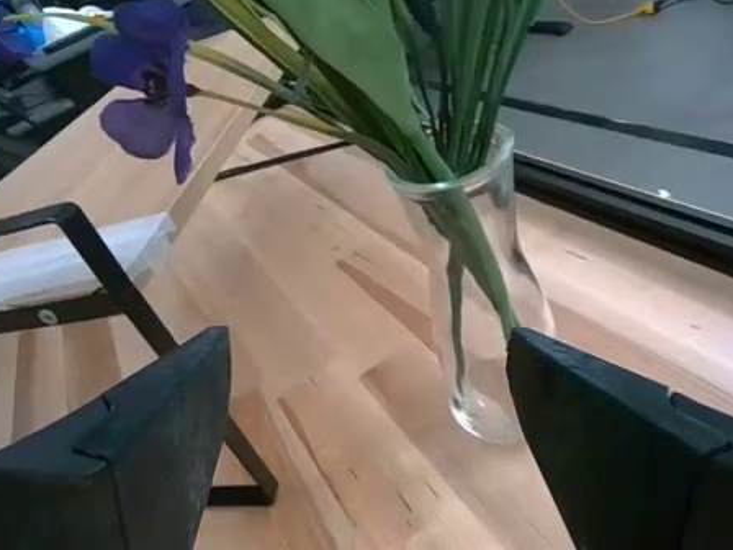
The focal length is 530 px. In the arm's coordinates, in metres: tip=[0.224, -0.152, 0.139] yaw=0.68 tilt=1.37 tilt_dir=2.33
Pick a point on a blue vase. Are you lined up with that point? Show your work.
Blue vase: at (473, 290)
Where the gripper would land if lowered straight down: below the image
Offset right in the image ≈ 0.025 m
Offset up in the image ≈ 0.084 m
Image right, in the arm's axes = (cos(yaw), sin(yaw)) = (cos(0.68), sin(0.68)) = (0.778, 0.629)
Image up, in the arm's axes = (-sin(yaw), cos(yaw)) = (-0.629, 0.778)
Move = offset right × image right + offset up × image up = 0.025 × (0.778, 0.629) + 0.084 × (-0.629, 0.778) = (-0.033, 0.081) m
Goal = tip + move = (0.224, -0.152) + (-0.033, 0.081) = (0.191, -0.071) m
Distance to move = √((-0.033)² + 0.081²) = 0.087 m
Lined up (within 0.02 m)? 0.087 ≥ 0.02, so no
